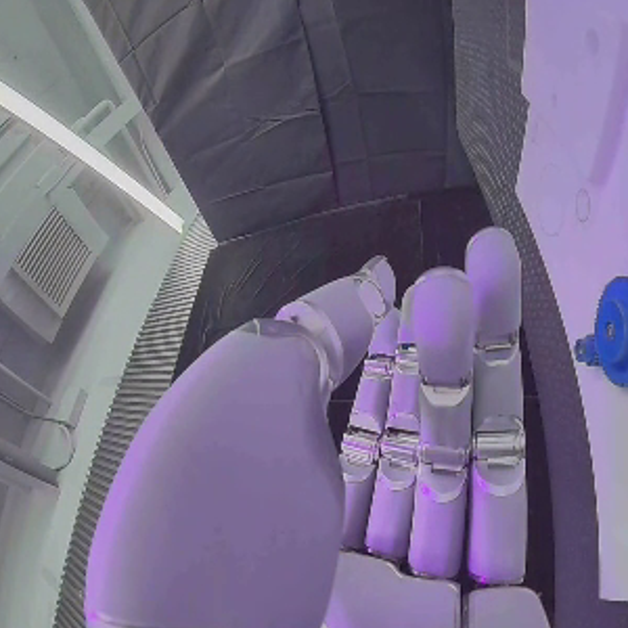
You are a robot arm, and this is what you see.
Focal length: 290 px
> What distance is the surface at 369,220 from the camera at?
114.8 centimeters
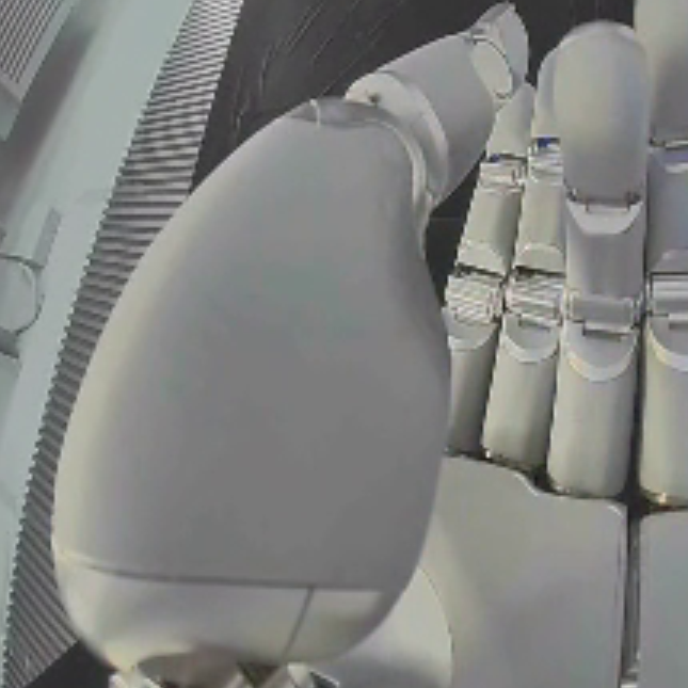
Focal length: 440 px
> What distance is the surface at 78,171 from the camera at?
145.6 centimeters
